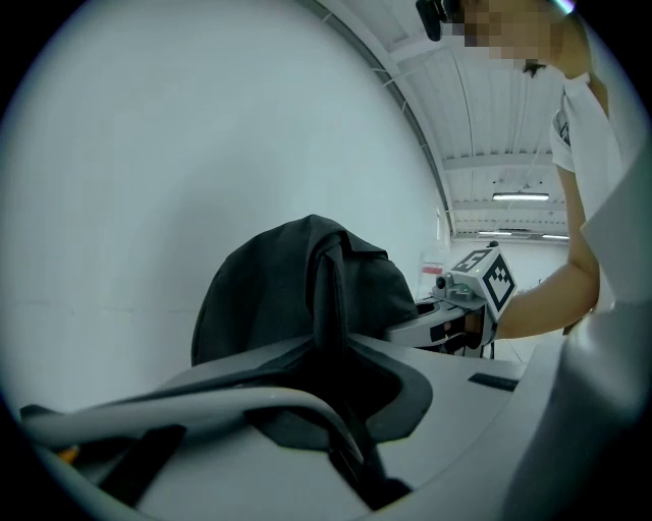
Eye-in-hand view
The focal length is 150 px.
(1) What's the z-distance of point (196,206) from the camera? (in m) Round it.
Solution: 0.24 m.
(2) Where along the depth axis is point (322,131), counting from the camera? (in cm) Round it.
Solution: 45 cm.
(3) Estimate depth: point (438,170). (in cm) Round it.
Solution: 187 cm.
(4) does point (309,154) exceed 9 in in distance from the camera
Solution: Yes.
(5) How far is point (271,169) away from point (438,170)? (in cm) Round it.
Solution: 267 cm.
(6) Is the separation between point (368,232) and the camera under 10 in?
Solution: No.
